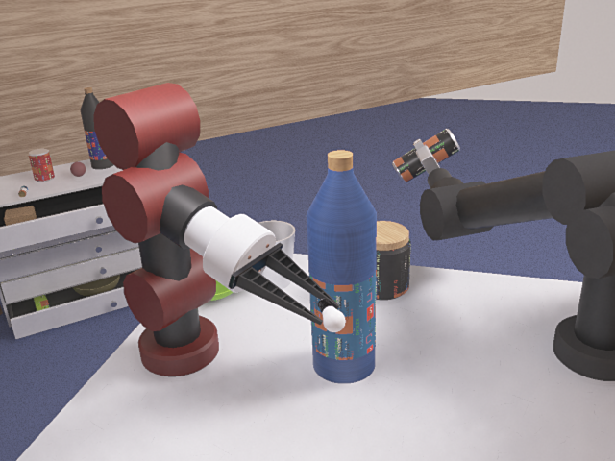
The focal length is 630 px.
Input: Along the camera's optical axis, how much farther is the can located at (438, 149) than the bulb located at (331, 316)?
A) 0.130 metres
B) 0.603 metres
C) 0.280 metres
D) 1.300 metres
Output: B
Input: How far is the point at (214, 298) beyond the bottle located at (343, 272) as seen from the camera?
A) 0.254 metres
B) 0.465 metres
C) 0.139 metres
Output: A
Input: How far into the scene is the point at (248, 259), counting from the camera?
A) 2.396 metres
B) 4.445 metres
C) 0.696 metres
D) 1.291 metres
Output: C
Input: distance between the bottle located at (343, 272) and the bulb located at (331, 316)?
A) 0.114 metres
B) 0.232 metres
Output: A
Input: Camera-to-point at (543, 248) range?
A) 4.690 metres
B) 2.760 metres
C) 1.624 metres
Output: B
